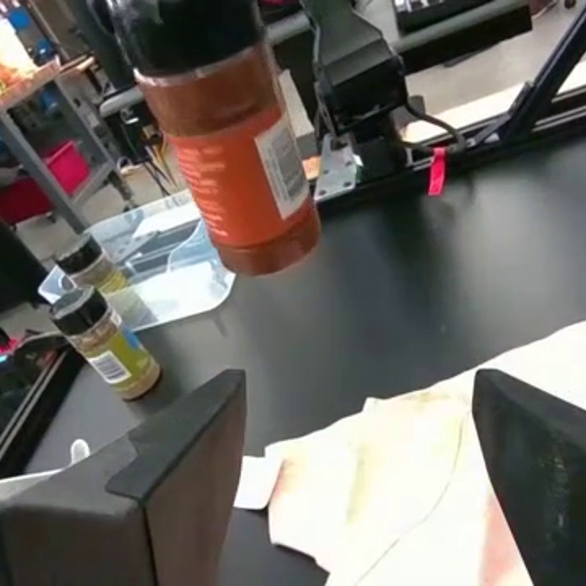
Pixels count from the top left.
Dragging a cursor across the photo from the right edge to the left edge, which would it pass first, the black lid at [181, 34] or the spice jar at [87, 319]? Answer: the black lid
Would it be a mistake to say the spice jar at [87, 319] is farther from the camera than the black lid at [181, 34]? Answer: no
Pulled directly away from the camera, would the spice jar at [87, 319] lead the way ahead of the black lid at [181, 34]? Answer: yes
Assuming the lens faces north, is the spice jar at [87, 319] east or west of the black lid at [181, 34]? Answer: west
